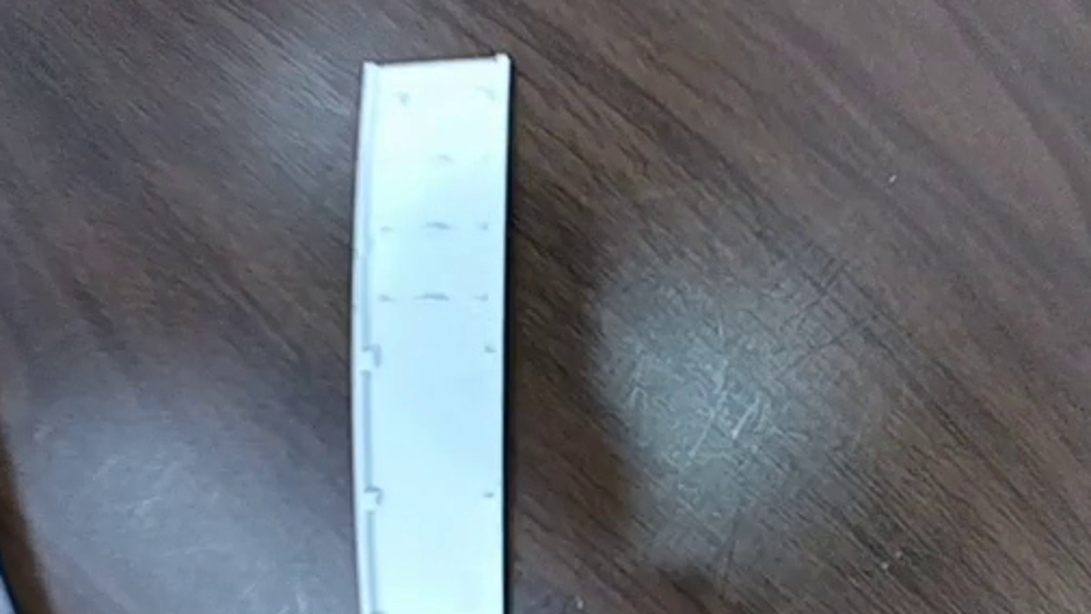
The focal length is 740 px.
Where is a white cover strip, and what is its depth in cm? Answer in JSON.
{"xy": [435, 117], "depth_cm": 13.5}
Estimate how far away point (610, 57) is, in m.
0.13
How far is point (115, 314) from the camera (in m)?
0.14
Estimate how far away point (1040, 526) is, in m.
0.14
